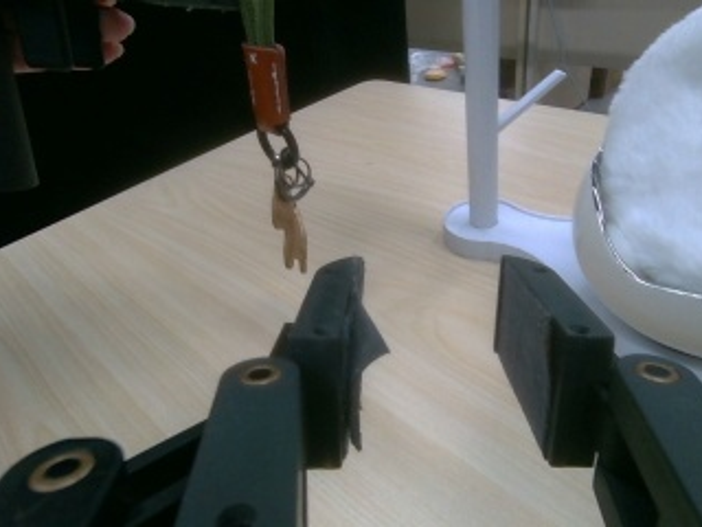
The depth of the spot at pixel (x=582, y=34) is 1.381 meters.
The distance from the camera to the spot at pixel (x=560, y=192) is 0.366 meters.
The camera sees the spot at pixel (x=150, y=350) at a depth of 0.306 meters.
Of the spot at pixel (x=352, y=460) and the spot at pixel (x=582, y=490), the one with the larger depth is the spot at pixel (x=352, y=460).
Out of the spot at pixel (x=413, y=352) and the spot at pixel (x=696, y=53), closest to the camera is the spot at pixel (x=696, y=53).
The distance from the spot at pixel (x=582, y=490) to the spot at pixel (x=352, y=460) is 0.101 meters.
